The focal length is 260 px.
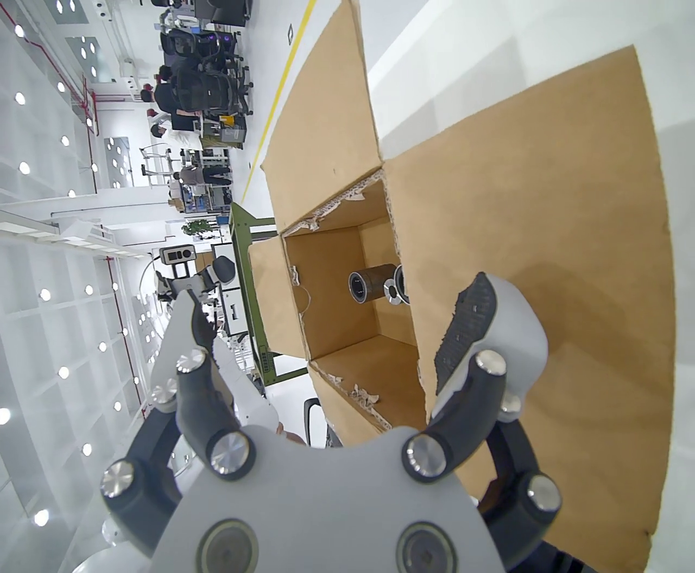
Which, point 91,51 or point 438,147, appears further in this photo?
point 91,51

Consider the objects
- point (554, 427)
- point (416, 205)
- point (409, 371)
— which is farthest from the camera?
point (409, 371)

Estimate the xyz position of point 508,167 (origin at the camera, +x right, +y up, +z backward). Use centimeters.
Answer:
(6.8, 4.3, -9.8)

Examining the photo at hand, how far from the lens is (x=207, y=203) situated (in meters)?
5.20

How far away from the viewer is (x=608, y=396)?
0.08 metres

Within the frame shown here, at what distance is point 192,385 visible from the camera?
0.07 m

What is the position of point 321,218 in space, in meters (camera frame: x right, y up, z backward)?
(-0.019, 0.067, -0.302)

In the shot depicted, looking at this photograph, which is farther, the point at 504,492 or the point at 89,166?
the point at 89,166

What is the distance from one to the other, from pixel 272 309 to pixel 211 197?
5411 mm

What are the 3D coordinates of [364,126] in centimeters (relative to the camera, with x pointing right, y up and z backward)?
(1.8, 10.0, -17.0)

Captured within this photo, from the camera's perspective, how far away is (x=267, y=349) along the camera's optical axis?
3.378 ft

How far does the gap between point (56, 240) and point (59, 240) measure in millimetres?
330

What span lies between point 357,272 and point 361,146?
239 mm

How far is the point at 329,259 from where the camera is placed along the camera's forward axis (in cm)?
47.5

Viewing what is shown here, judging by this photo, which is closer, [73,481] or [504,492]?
[504,492]

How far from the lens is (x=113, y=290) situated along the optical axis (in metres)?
6.50

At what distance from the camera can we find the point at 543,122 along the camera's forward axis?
0.08 m

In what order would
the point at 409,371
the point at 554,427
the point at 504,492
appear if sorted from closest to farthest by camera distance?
the point at 504,492 < the point at 554,427 < the point at 409,371

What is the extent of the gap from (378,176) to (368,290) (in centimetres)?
23.0

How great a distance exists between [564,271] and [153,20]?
21.534ft

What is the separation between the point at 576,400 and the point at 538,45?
0.895 feet

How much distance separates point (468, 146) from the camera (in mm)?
111

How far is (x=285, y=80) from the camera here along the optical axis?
2216mm
